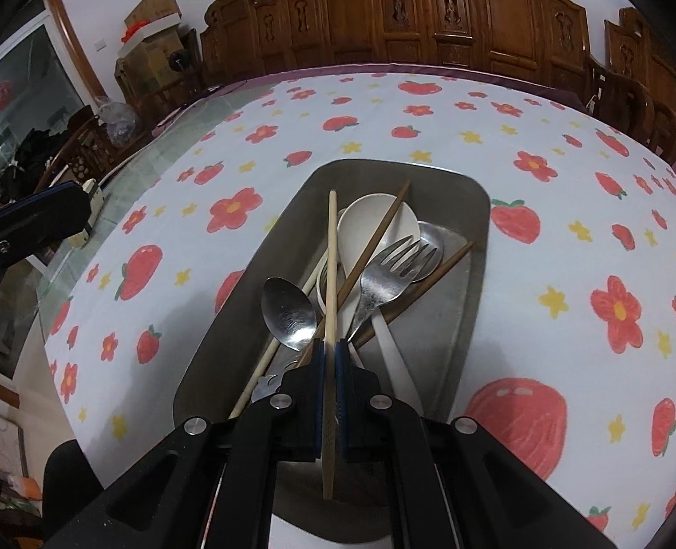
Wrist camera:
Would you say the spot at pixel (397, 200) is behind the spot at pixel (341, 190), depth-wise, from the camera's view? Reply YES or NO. NO
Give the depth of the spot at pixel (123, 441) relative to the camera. 146mm
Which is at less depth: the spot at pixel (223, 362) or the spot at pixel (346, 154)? the spot at pixel (223, 362)
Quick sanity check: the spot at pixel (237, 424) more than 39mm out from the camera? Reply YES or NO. YES
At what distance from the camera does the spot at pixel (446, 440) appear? 64mm
